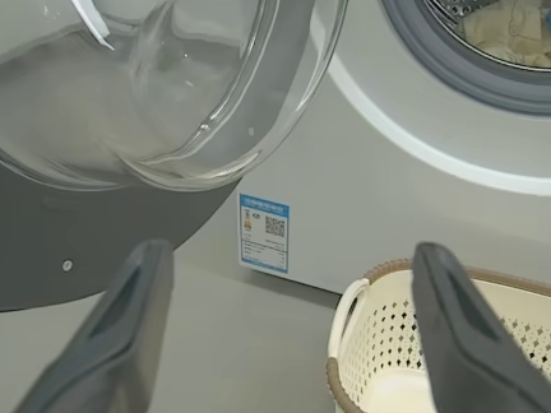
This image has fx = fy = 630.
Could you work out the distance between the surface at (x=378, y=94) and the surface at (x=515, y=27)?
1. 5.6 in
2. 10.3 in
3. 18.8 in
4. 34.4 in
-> 2.
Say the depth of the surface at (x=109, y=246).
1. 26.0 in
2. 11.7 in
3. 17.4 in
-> 3.
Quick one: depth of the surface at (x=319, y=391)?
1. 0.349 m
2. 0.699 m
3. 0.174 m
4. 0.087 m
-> 2.
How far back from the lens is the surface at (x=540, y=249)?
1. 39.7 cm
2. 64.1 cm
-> 2.
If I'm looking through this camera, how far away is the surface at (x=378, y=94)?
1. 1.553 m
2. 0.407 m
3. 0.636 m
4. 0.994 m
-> 3.
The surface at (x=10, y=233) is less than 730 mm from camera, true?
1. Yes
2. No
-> 1.
